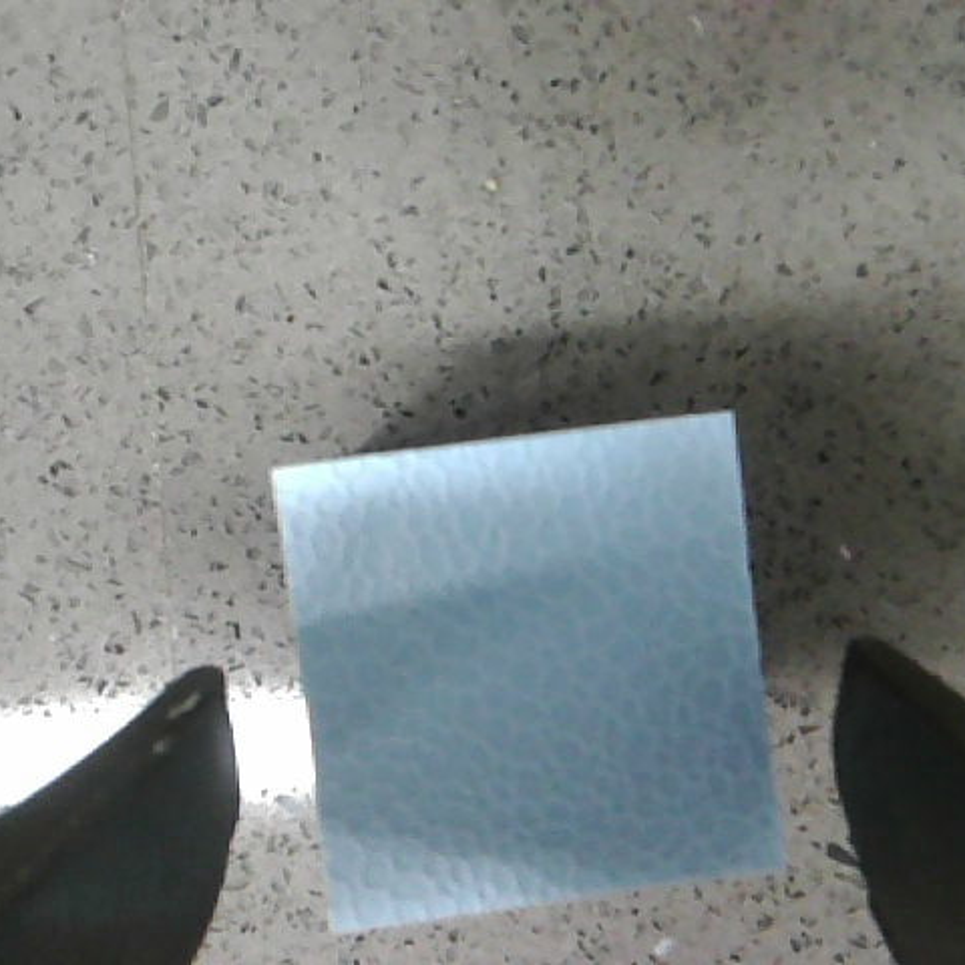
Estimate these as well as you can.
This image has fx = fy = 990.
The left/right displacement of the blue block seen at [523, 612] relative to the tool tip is 4 millimeters left.
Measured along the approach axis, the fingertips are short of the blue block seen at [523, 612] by 15 millimeters.
